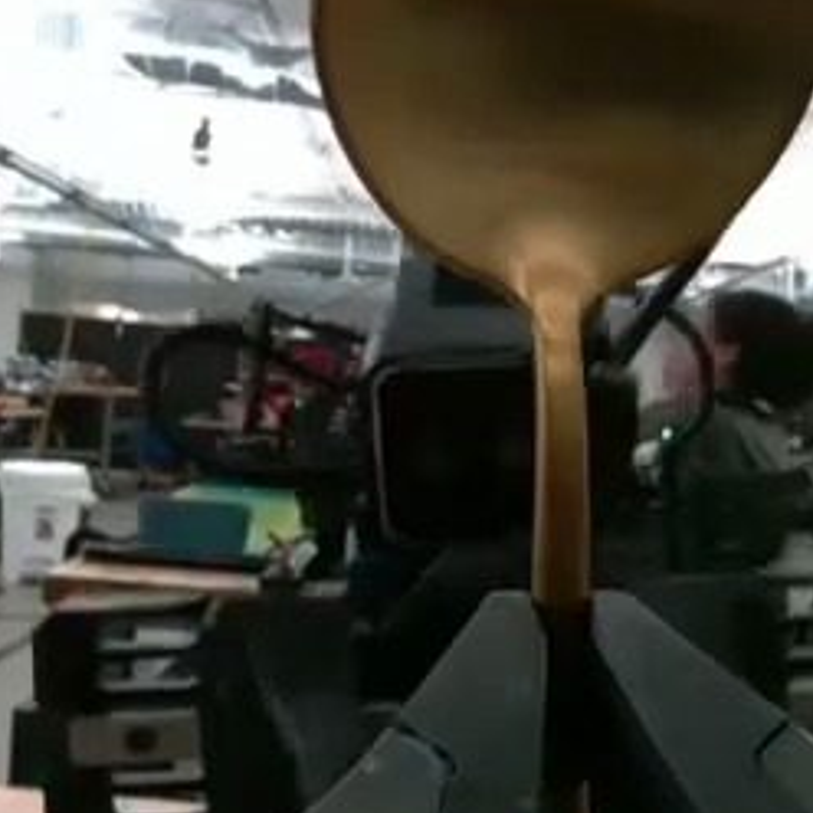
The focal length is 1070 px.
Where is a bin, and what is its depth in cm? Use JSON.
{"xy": [47, 490], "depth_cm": 503.5}
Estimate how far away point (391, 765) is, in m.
0.069
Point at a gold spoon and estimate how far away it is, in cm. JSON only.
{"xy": [572, 8], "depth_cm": 10.9}
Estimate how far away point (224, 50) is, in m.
4.919
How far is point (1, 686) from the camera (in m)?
3.639
